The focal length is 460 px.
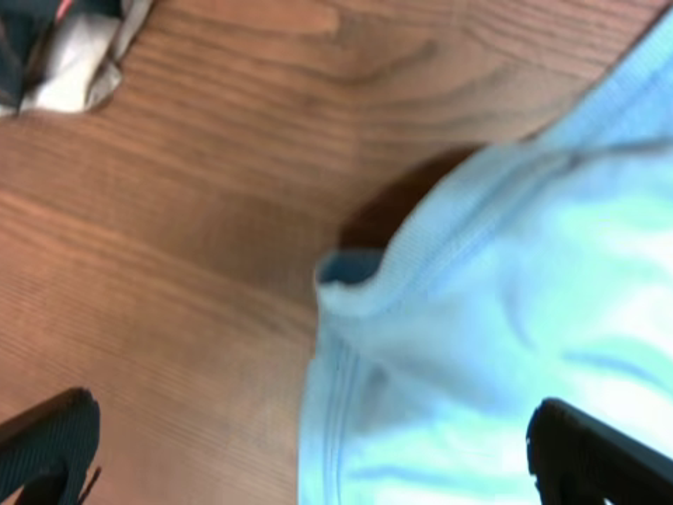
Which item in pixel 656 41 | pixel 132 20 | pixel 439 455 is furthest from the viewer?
pixel 439 455

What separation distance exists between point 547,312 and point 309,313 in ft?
0.327

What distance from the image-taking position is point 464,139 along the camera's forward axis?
18.2 cm

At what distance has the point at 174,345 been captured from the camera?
22.1 cm

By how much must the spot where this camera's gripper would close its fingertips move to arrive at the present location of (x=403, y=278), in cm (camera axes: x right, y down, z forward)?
(3.2, -2.3, 9.5)

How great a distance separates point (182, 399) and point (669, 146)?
0.770 ft

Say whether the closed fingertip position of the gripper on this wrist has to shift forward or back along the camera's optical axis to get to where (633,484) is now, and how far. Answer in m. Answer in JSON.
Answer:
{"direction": "back", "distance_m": 0.027}

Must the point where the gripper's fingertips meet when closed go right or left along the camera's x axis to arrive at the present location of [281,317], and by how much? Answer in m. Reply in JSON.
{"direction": "left", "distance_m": 0.021}

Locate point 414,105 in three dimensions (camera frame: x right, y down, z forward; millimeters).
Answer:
(31, -58, 183)

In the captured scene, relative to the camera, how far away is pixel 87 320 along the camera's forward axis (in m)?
0.228

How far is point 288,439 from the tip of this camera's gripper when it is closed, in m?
0.138

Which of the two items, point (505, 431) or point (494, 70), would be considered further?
point (505, 431)

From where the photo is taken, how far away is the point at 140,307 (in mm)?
221

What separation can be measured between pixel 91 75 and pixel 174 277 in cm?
9.4

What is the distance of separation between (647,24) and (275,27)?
137 millimetres

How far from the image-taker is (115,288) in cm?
22.2

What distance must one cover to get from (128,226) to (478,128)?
0.163m

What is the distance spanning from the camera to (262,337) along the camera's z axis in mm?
212

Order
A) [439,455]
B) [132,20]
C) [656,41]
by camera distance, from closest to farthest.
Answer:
[656,41]
[132,20]
[439,455]

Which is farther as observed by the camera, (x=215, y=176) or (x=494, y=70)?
(x=215, y=176)

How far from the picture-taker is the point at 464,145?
0.182 m

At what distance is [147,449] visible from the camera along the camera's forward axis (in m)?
0.236

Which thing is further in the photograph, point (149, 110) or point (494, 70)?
point (149, 110)

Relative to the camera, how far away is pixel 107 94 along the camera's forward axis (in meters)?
0.203

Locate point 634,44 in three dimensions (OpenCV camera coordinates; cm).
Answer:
(10.7, -7.5, 16.7)

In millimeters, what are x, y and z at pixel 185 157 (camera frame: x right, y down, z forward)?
(-68, -43, 203)

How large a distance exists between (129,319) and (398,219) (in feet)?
0.464
